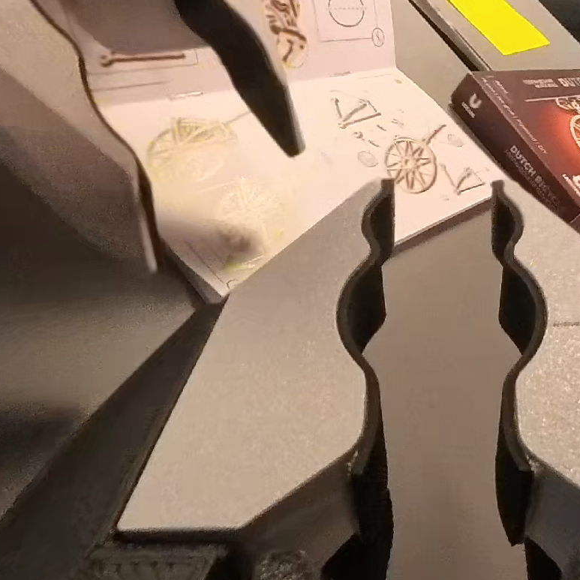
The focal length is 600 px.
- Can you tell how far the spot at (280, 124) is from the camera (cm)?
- Around 18.6 cm.
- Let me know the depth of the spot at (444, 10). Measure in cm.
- Around 36.5 cm.
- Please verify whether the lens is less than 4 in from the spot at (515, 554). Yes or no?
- No.
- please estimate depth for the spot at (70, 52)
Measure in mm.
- Around 135 mm.
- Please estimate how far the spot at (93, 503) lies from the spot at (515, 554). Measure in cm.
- Around 13.8 cm.
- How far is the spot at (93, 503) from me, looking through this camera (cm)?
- Around 7.7 cm.
